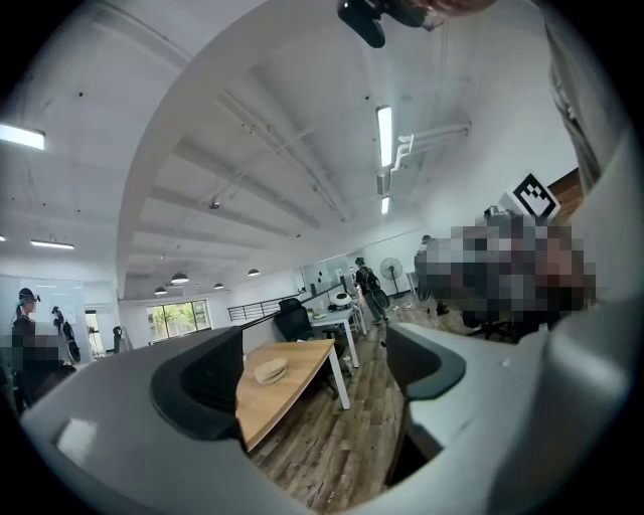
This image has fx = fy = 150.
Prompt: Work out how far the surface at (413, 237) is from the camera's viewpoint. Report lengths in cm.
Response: 535.7

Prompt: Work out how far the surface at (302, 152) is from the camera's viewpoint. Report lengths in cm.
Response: 234.9

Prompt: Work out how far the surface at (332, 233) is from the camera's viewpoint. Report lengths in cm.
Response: 643.1

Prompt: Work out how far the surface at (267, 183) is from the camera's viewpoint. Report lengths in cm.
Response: 330.4

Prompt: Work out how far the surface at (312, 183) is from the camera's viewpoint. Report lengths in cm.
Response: 325.8

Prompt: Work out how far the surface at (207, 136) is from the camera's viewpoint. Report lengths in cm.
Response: 167.1

